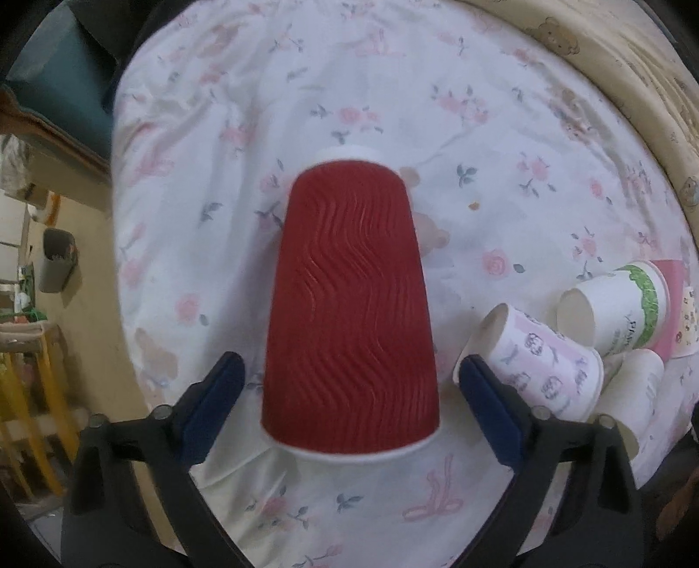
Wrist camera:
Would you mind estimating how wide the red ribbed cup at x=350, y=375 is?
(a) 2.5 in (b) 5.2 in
a
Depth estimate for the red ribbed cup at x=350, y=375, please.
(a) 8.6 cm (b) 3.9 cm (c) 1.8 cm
a
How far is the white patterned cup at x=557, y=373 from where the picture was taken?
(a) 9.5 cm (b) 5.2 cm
a
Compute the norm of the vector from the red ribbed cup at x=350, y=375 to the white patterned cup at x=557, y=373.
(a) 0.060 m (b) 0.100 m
b
